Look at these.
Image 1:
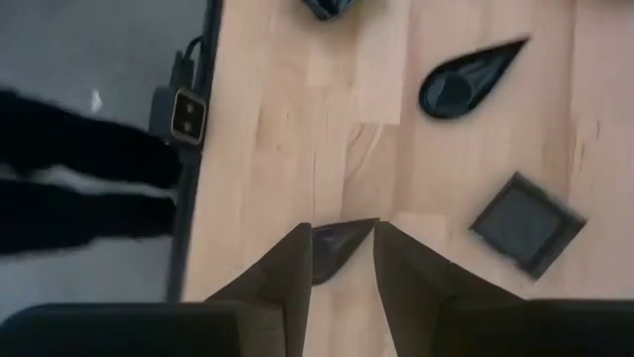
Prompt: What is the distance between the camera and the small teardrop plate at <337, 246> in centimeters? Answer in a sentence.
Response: Measured from the camera, the small teardrop plate at <337, 246> is 27.4 cm away.

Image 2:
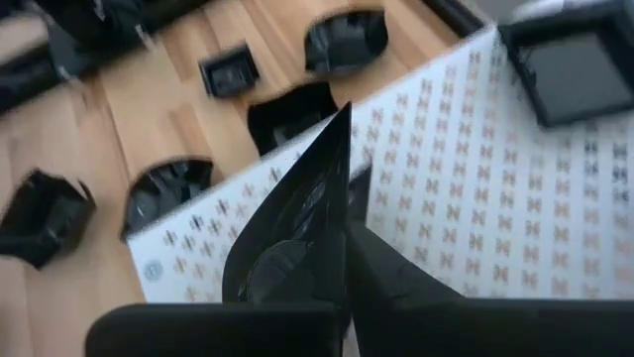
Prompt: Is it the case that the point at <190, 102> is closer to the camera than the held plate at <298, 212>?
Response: No.

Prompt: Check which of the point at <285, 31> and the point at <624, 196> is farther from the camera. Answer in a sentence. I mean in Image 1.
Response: Between the point at <285, 31> and the point at <624, 196>, the object deeper in the scene is the point at <285, 31>.

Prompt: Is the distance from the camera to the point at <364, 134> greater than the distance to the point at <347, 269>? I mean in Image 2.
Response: Yes.

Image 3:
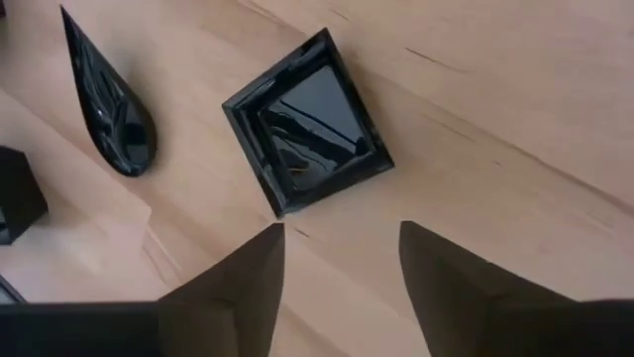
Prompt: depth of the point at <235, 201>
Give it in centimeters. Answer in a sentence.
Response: The distance from the camera to the point at <235, 201> is 18.8 cm.

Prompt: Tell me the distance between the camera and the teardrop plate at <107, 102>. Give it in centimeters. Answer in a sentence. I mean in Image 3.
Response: Looking through the camera, the teardrop plate at <107, 102> is about 18.8 cm away.

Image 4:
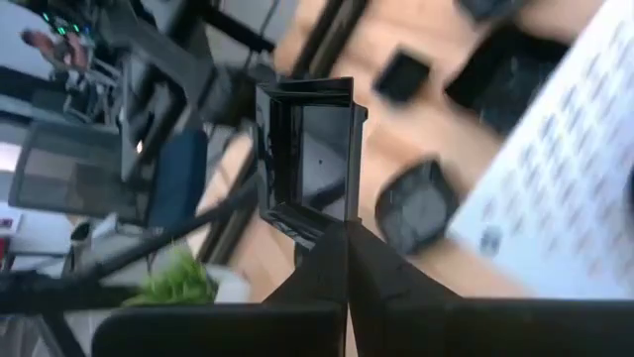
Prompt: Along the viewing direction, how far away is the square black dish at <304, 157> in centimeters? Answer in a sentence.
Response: The range from the camera to the square black dish at <304, 157> is 13.9 cm.

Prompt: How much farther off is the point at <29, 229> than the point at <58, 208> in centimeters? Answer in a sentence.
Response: Taking the point at <58, 208> as the reference, the point at <29, 229> is farther away by 292.6 cm.

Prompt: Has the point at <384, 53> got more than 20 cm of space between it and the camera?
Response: Yes.

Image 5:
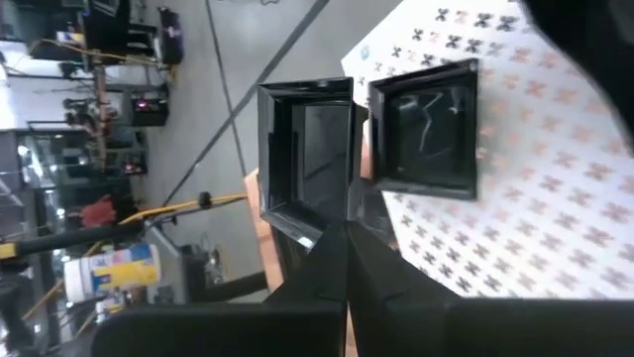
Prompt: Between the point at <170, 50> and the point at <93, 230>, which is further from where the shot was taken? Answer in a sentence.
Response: Of the point at <93, 230> and the point at <170, 50>, the camera is farther from the point at <170, 50>.

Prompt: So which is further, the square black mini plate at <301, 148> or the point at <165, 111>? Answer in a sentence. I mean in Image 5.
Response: Given the square black mini plate at <301, 148> and the point at <165, 111>, the farther one from the lens is the point at <165, 111>.

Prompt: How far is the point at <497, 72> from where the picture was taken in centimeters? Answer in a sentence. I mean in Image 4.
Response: The point at <497, 72> lies at roughly 29.6 cm from the camera.

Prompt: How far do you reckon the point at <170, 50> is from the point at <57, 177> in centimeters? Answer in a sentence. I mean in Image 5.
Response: As the crow flies, the point at <170, 50> to the point at <57, 177> is 291.1 cm.

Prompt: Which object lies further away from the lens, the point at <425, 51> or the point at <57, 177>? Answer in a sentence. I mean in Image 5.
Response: Between the point at <425, 51> and the point at <57, 177>, the greater distance from the camera belongs to the point at <57, 177>.

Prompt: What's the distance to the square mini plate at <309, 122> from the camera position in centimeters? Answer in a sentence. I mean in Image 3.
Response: The photo places the square mini plate at <309, 122> at a depth of 15.1 cm.

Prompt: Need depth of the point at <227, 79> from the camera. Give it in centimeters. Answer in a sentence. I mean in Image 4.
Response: Seen from the camera, the point at <227, 79> lies at a depth of 41.7 cm.

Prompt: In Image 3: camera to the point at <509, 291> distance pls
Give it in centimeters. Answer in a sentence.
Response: Measured from the camera, the point at <509, 291> is 6.2 cm away.

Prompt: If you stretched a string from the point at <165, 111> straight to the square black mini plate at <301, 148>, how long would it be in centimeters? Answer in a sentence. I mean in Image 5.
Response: The actual distance between the point at <165, 111> and the square black mini plate at <301, 148> is close to 504.4 cm.

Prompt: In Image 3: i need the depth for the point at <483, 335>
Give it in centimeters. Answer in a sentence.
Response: In camera coordinates, the point at <483, 335> has a depth of 6.3 cm.

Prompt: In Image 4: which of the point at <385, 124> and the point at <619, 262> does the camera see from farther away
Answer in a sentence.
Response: Of the two, the point at <385, 124> and the point at <619, 262>, the farther is the point at <385, 124>.

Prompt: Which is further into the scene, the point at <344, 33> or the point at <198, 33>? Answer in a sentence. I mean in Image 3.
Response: In terms of distance to the camera, between the point at <344, 33> and the point at <198, 33> the larger belongs to the point at <198, 33>.

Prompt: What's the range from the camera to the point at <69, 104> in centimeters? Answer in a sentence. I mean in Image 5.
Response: The estimated depth of the point at <69, 104> from the camera is 460.7 cm.

